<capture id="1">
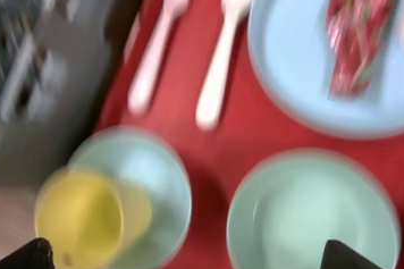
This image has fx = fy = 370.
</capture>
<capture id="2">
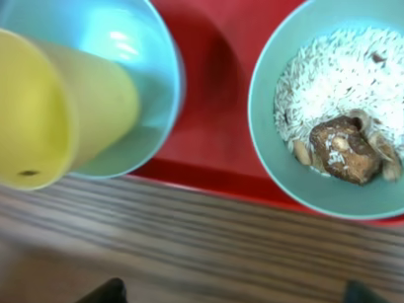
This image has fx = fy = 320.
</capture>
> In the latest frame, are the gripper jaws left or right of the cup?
Right
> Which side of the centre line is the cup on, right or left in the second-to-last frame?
Left
